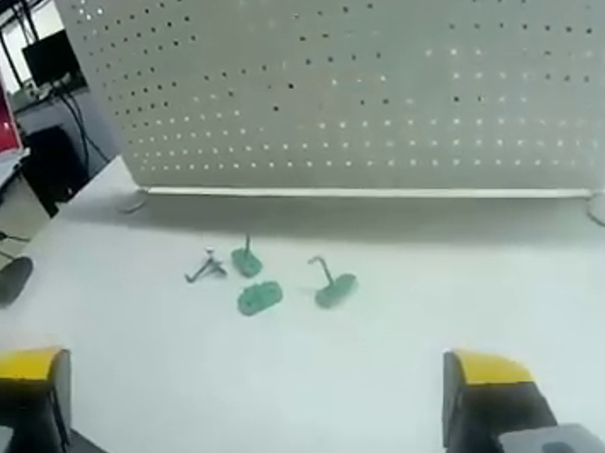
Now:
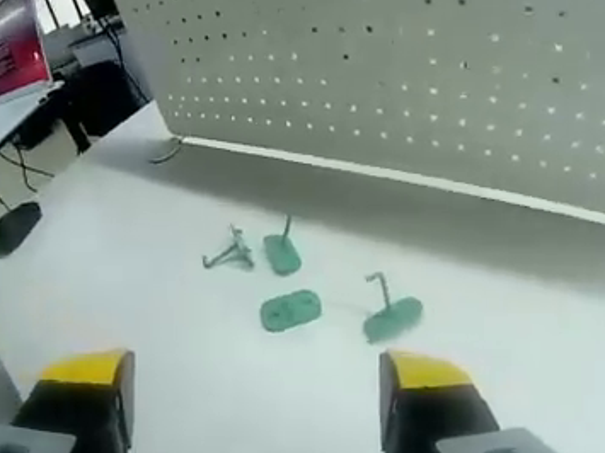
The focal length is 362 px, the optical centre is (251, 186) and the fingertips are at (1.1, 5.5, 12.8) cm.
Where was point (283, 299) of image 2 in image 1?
[254, 290]
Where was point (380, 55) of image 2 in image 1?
[307, 102]
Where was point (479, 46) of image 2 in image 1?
[390, 85]
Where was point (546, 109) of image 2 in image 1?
[452, 121]
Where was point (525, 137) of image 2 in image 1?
[439, 145]
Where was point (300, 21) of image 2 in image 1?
[240, 84]
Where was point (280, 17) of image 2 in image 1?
[223, 83]
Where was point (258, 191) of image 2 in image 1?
[220, 221]
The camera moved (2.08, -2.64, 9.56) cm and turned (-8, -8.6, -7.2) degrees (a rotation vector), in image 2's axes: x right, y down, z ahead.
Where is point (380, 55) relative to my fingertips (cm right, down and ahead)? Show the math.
Same point in image 1: (307, 102)
Lens distortion: too large to triangulate
Depth by eye ≈ 26.9 cm
Right of the camera ≈ 10.6 cm
Down from the camera ≈ -10.8 cm
From the fingertips = (right, down, depth) - fingertips = (10.6, -10.8, 26.9) - (1.1, 5.5, 12.8) = (9.5, -16.3, 14.1) cm
Would the fingertips close on that exact spot? no
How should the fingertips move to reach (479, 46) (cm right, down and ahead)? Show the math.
Same point in image 1: (390, 85)
Lens distortion: too large to triangulate
Depth by eye ≈ 21.3 cm
Right of the camera ≈ 16.8 cm
Down from the camera ≈ -10.3 cm
From the fingertips = (right, down, depth) - fingertips = (16.8, -10.3, 21.3) - (1.1, 5.5, 12.8) = (15.7, -15.8, 8.5) cm
Would the fingertips close on that exact spot? no
